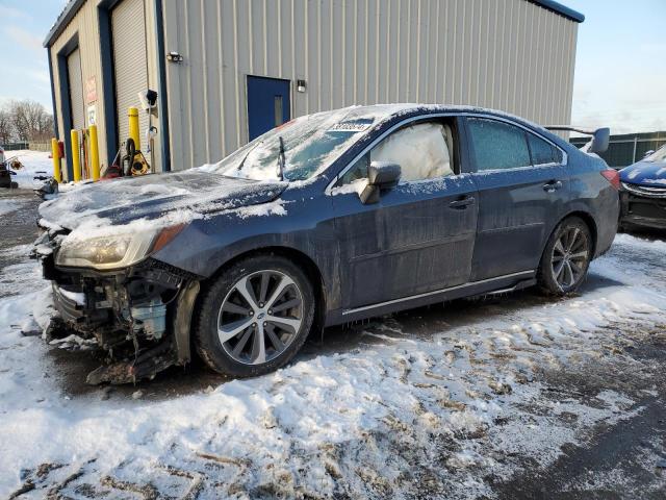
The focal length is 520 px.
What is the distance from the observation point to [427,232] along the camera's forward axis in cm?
353

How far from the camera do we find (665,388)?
2965mm

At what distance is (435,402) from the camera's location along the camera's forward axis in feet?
8.79

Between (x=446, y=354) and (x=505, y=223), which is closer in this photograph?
(x=446, y=354)

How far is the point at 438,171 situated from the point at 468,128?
494 mm

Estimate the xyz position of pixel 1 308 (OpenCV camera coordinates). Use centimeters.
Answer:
(-259, 46, 404)

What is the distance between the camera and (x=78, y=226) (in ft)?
9.07

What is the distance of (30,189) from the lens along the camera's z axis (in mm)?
18750

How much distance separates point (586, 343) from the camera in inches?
142

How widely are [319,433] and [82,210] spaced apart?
184cm

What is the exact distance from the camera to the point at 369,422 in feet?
8.07

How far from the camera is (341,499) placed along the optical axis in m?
1.95

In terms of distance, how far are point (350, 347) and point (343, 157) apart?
125 cm

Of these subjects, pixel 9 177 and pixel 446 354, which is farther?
pixel 9 177

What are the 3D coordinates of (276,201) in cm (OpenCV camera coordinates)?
(-33, -28, 302)

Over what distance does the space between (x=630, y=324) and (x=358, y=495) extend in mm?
3001

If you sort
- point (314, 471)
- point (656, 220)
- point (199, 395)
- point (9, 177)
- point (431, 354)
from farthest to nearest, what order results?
point (9, 177), point (656, 220), point (431, 354), point (199, 395), point (314, 471)

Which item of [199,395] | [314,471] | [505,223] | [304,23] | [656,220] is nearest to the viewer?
[314,471]

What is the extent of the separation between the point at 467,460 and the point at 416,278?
4.92ft

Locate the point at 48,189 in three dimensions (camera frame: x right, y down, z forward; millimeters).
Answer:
(-2159, -462, 3916)

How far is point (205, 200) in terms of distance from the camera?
9.42ft

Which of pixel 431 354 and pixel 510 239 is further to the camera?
pixel 510 239

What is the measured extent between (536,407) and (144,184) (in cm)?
277
